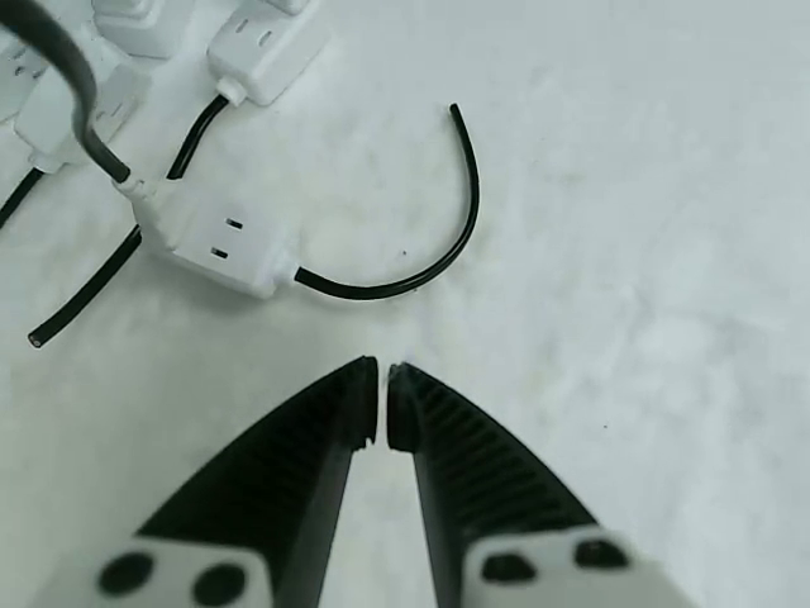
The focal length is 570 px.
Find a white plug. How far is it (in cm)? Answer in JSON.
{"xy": [147, 28], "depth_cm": 23.5}
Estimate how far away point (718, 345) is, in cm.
19.5
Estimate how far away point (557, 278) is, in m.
0.208
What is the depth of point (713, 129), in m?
0.220
